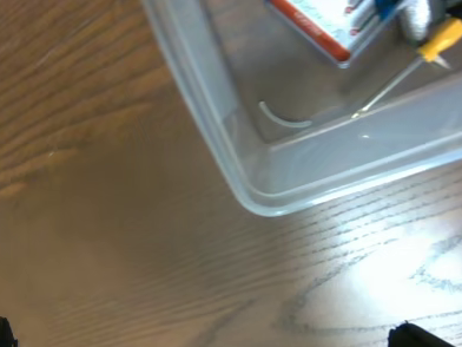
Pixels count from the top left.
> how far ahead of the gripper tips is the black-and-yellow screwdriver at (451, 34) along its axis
~17.5 centimetres
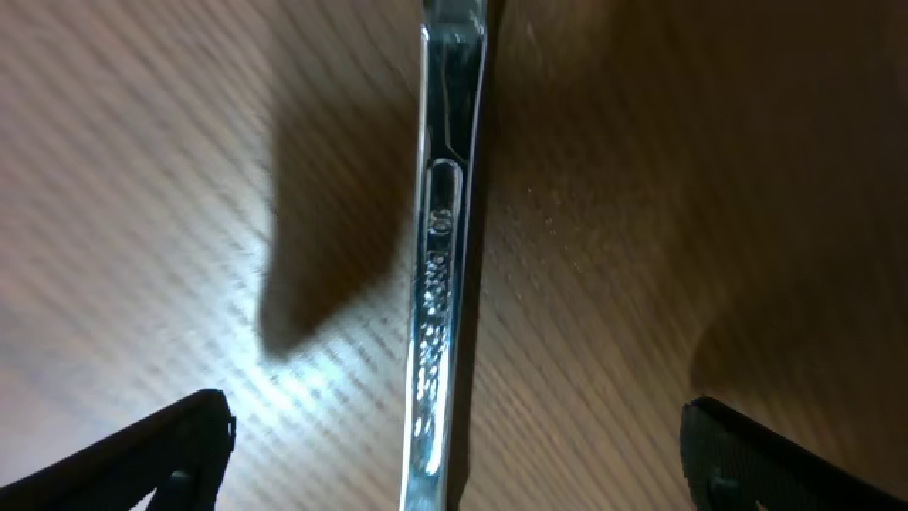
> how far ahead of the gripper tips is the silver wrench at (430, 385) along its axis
~0.6 centimetres
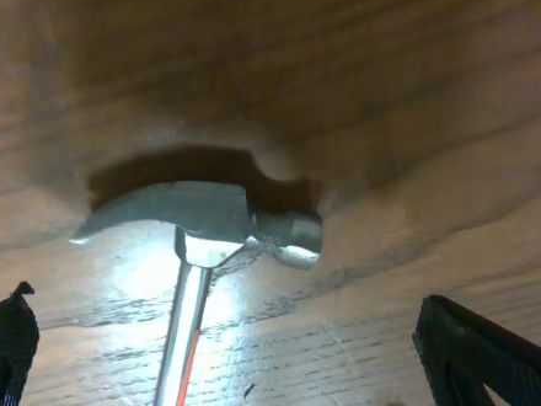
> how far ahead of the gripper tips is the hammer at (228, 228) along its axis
~2.1 centimetres
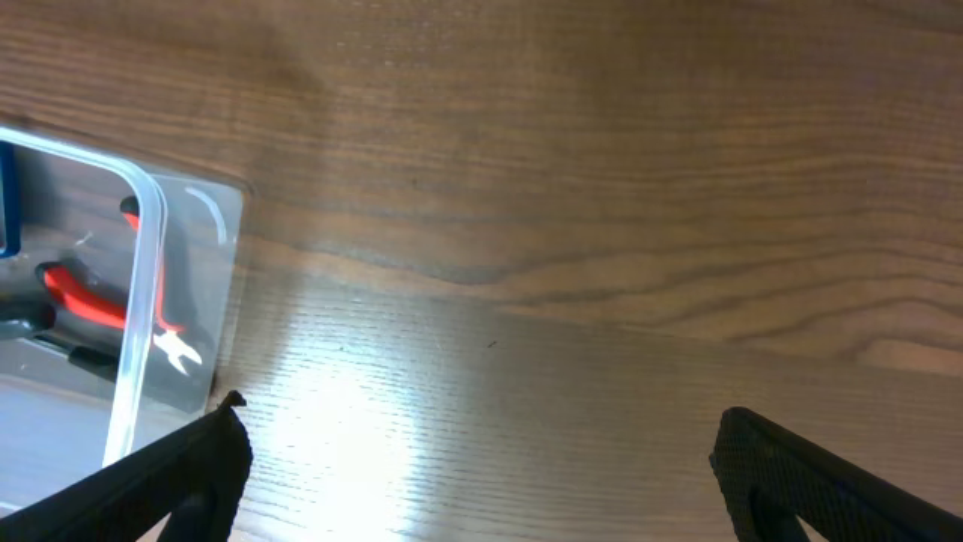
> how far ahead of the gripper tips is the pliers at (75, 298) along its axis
~18.7 centimetres
